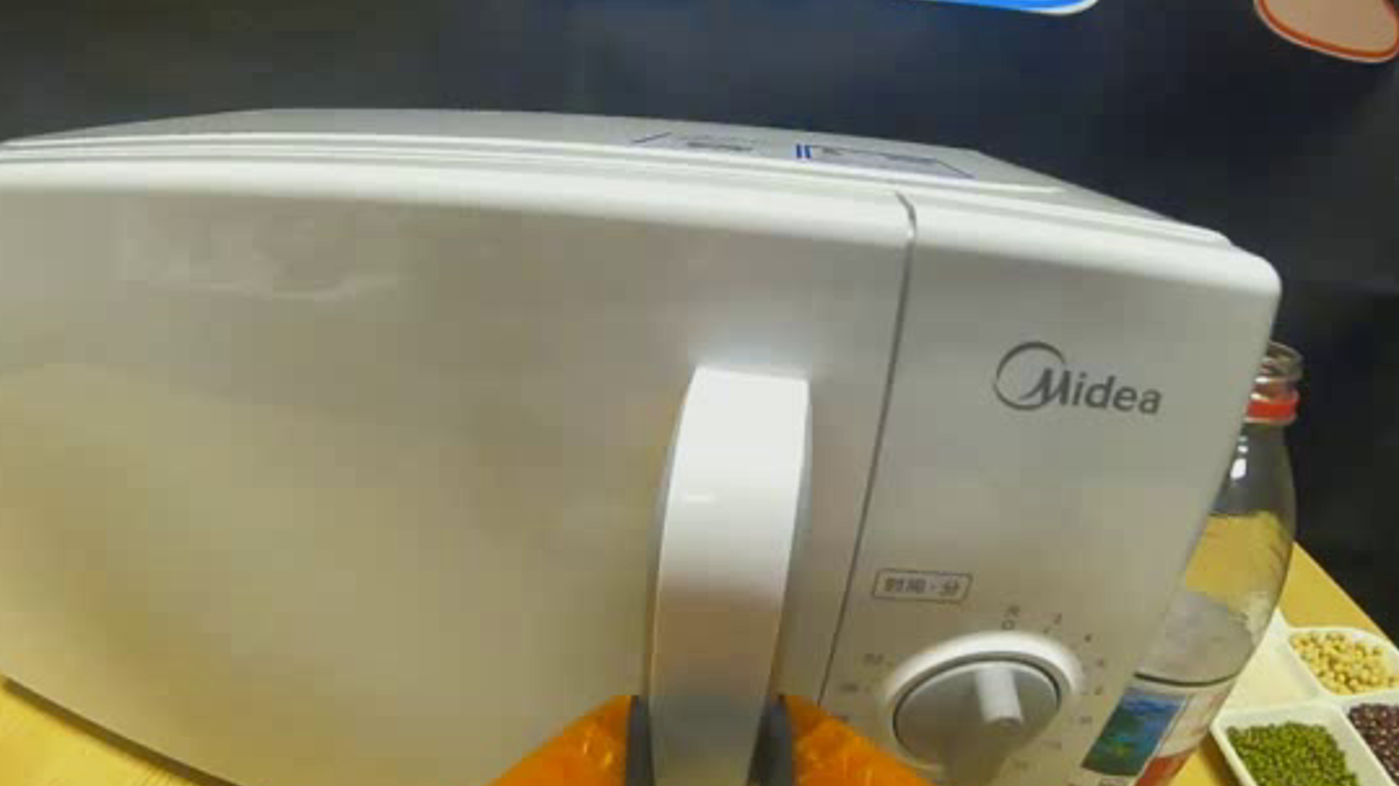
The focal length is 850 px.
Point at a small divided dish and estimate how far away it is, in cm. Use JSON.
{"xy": [1345, 727], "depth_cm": 26.2}
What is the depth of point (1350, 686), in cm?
29.0
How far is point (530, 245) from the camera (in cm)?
12.4
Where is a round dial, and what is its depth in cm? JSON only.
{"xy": [985, 709], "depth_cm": 14.4}
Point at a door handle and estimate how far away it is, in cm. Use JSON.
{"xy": [728, 553], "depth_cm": 11.6}
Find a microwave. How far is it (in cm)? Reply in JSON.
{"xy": [377, 473], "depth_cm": 14.2}
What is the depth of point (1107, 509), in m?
0.13
